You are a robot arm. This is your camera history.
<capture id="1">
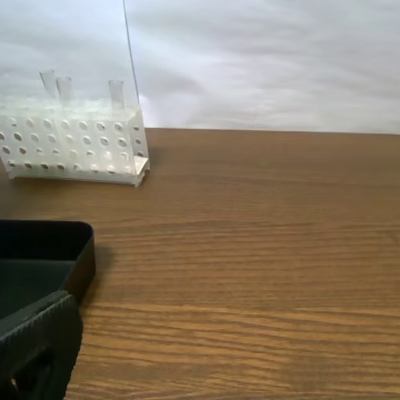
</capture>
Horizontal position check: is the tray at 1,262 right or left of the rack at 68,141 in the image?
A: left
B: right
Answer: A: left
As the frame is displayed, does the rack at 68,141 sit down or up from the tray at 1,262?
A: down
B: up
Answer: B: up
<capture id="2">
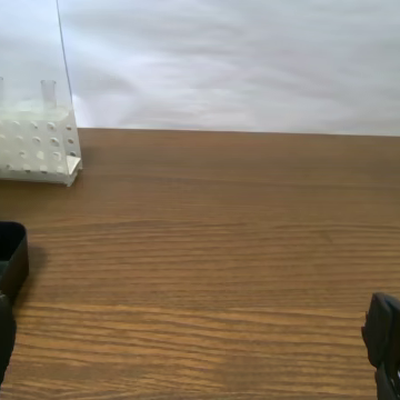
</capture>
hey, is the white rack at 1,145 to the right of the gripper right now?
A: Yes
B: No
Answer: B: No
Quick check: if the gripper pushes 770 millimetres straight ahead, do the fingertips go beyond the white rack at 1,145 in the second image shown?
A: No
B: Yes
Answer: B: Yes
